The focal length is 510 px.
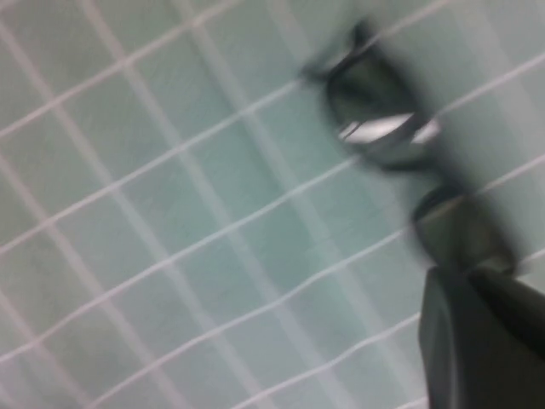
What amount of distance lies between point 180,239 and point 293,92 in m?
0.093

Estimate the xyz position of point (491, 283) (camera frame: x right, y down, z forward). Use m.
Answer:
(0.046, 0.015, 0.104)

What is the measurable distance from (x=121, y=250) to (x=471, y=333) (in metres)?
0.210

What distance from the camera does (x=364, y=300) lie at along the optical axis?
0.896 feet

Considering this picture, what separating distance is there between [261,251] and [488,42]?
0.150 metres

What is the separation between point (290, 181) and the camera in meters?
0.256

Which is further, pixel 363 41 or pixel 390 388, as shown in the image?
pixel 390 388

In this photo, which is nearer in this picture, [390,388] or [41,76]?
[41,76]

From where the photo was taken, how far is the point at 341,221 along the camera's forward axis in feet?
0.860

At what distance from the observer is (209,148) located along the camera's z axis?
0.826ft

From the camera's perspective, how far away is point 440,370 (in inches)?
4.10

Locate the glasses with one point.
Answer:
[384,119]

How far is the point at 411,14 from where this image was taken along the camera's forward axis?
0.243 m

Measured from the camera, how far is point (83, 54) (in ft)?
0.789

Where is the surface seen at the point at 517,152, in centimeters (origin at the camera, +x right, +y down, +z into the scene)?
(12.6, -2.9, 25.8)

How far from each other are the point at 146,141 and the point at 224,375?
133mm

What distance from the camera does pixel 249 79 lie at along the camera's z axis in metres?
0.245
